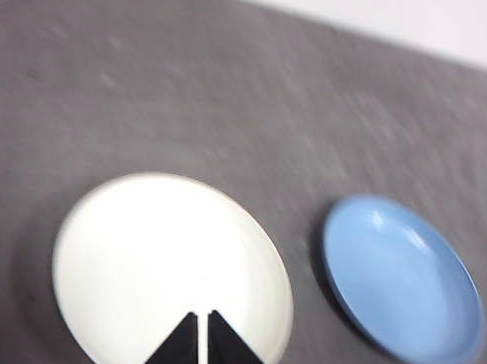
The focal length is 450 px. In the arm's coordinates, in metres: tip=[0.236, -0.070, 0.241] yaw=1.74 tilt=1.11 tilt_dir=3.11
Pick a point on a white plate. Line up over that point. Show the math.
White plate: pixel (167, 266)
Where the gripper would land: below the image
Offset right in the image ≈ 0.046 m
Offset up in the image ≈ 0.167 m
Image right, in the arm's axes = (cos(yaw), sin(yaw)) = (cos(1.74), sin(1.74)) = (-0.168, 0.986)
Image up, in the arm's axes = (-sin(yaw), cos(yaw)) = (-0.986, -0.168)
Move = offset right × image right + offset up × image up = 0.046 × (-0.168, 0.986) + 0.167 × (-0.986, -0.168) = (-0.172, 0.017) m
Target = tip + move = (0.236, -0.070) + (-0.172, 0.017) = (0.064, -0.053) m
Length of the move = √((-0.172)² + 0.017²) = 0.173 m
Already lined up (within 0.02 m)? 0.173 ≥ 0.02, so no
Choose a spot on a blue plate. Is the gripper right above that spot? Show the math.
Blue plate: pixel (400, 280)
Where the gripper would land: below the image
Offset right in the image ≈ 0.312 m
Offset up in the image ≈ 0.213 m
Image right, in the arm's axes = (cos(yaw), sin(yaw)) = (cos(1.74), sin(1.74)) = (-0.168, 0.986)
Image up, in the arm's axes = (-sin(yaw), cos(yaw)) = (-0.986, -0.168)
Move = offset right × image right + offset up × image up = 0.312 × (-0.168, 0.986) + 0.213 × (-0.986, -0.168) = (-0.262, 0.272) m
Target = tip + move = (0.236, -0.070) + (-0.262, 0.272) = (-0.026, 0.202) m
Length of the move = √((-0.262)² + 0.272²) = 0.378 m
Lined up (within 0.02 m)? 0.378 ≥ 0.02, so no
